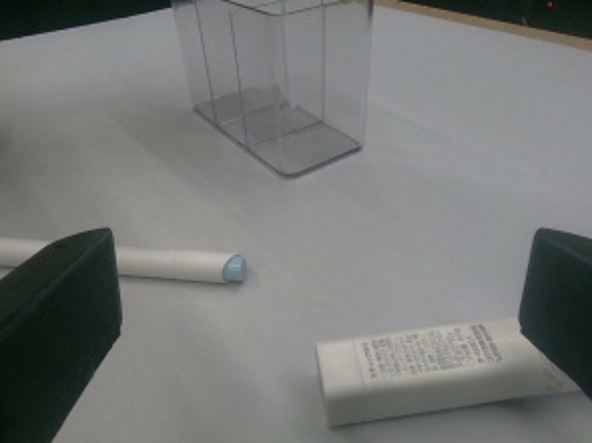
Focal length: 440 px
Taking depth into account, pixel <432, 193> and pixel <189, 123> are 0.171 m apart.
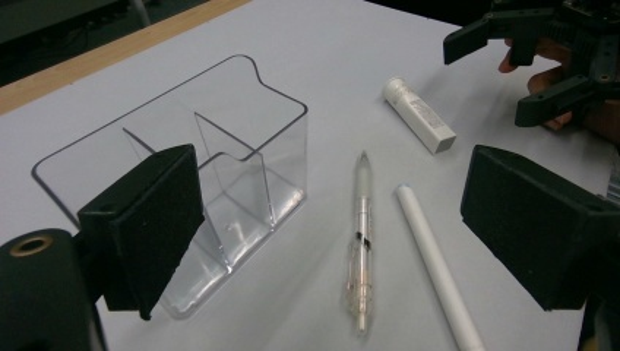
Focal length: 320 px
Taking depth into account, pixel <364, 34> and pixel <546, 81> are 0.227 m apart.
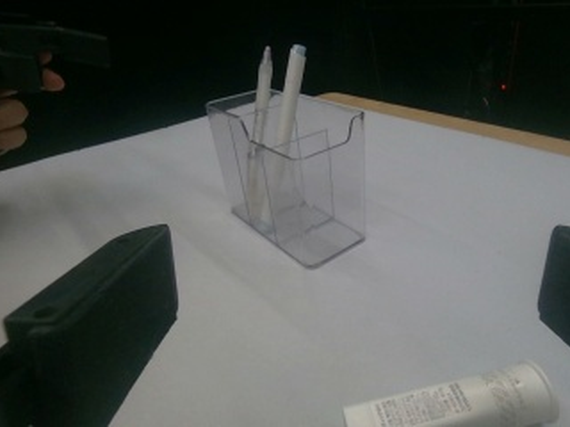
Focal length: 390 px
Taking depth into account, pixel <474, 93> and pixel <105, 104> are 1.742 m apart.
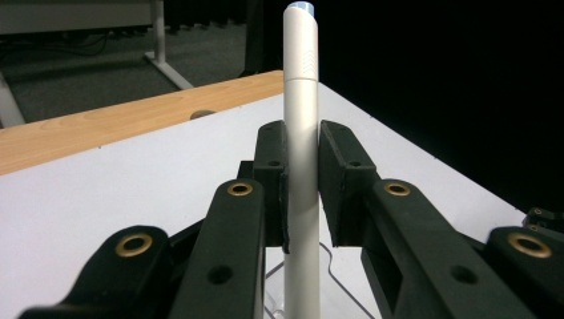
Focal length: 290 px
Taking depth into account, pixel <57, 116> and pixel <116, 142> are 1.219 m apart.
